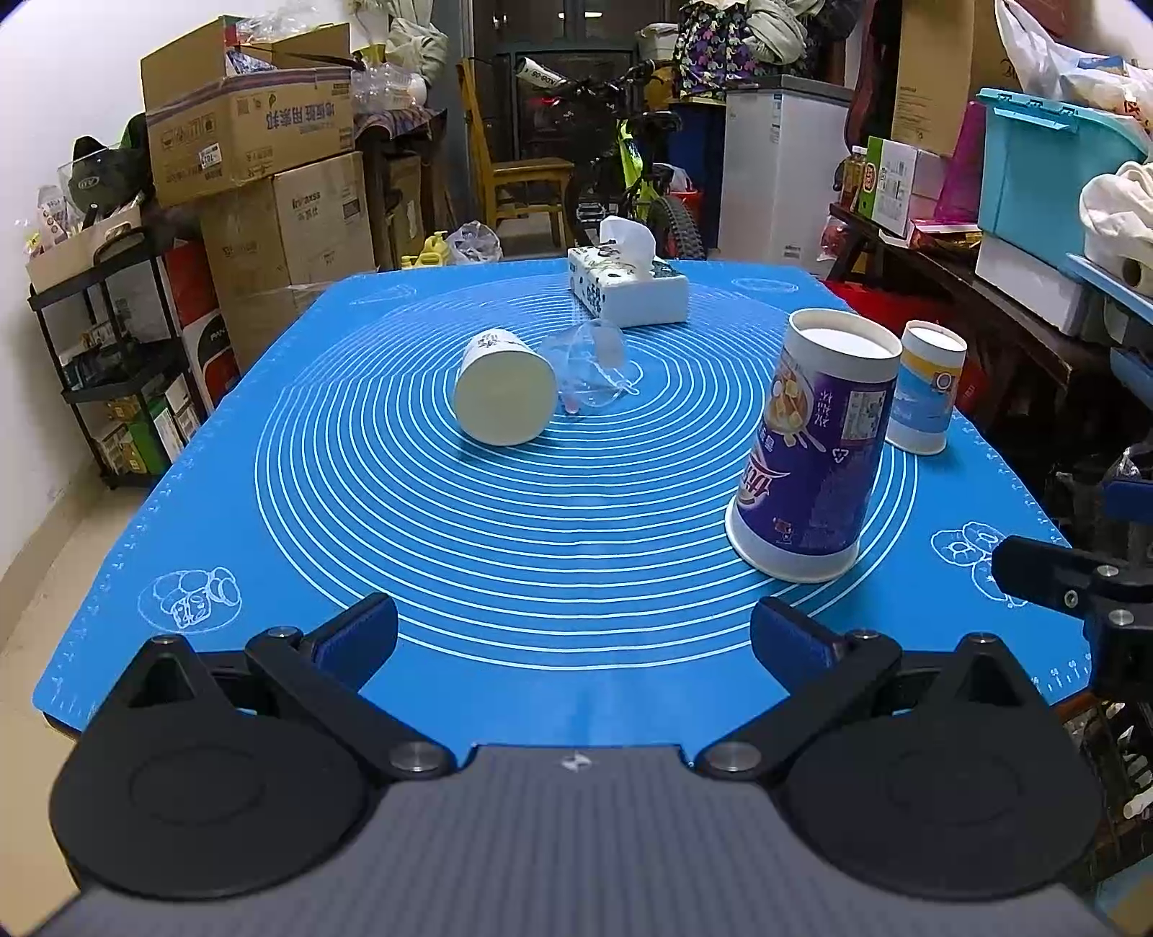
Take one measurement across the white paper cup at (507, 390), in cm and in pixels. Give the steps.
Real size ≈ 6.6 cm
Opposite edges: (457, 376), (556, 404)
Apparent size = √((556 - 457)² + (404 - 376)²) = 103 px
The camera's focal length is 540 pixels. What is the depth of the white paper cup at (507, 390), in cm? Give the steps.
Distance from the camera = focal length · real size / apparent size = 540 · 6.6 / 103 = 34.6 cm
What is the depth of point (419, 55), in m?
1.430
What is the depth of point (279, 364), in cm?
48.1
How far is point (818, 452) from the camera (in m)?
0.223
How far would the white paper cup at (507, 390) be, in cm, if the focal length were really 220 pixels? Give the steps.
Distance from the camera = focal length · real size / apparent size = 220 · 6.6 / 103 = 14.1 cm
